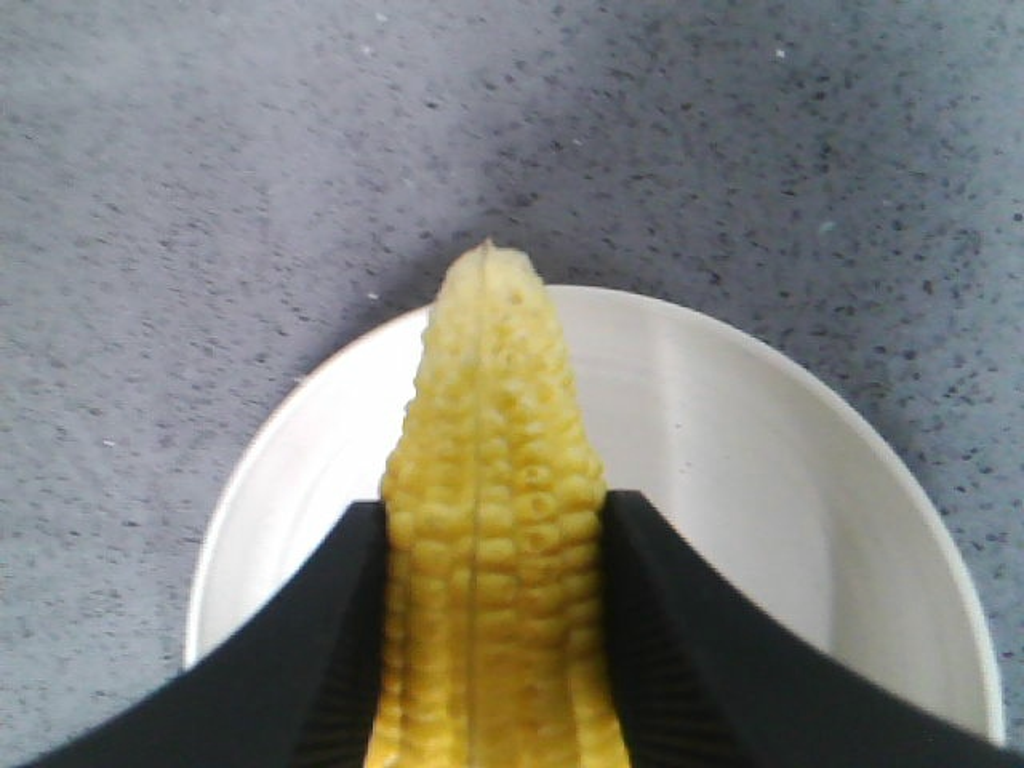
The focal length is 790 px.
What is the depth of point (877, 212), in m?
0.20
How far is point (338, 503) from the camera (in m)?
0.23
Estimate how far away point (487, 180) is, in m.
0.23
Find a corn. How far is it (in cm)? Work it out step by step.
Pixel: (492, 487)
Edge pixels: (386, 504), (599, 504)
Apparent size = 599 − 386 = 213 px
Actual size ≈ 3.0 cm
Distance from the camera = focal length × actual size ÷ apparent size = 790 × 3.0 ÷ 213 = 11.1 cm
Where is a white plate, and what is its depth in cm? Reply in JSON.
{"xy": [780, 484], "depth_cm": 19.0}
